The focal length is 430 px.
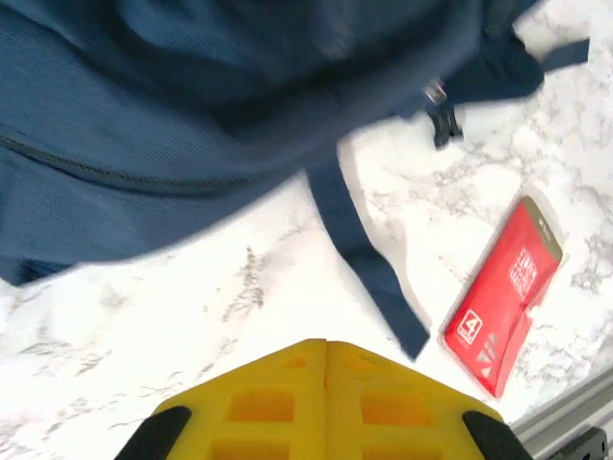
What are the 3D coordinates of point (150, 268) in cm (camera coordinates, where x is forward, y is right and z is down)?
(21.1, -7.6, 1.9)

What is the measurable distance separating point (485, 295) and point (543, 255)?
0.304ft

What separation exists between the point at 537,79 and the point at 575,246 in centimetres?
19.6

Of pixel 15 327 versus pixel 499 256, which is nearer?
pixel 15 327

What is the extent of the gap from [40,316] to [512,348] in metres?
0.335

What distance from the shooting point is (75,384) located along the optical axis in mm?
192

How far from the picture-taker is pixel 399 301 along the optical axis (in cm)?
28.8

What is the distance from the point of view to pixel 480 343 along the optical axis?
327 mm

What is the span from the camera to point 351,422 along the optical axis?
0.061 meters

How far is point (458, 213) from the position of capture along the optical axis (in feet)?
1.084

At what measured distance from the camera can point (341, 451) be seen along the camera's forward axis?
0.054 m

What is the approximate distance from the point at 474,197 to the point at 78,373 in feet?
0.966

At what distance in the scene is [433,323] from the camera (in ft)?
1.018

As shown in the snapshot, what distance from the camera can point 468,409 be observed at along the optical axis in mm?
63

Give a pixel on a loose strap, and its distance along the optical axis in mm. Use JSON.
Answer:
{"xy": [372, 266], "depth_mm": 277}

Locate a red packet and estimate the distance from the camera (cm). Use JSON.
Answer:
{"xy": [505, 295], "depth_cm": 34.6}

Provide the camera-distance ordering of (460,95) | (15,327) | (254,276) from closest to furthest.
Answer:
(15,327)
(254,276)
(460,95)

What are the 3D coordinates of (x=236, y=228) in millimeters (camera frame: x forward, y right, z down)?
(235, -38, -1)

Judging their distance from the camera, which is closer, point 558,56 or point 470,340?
point 470,340
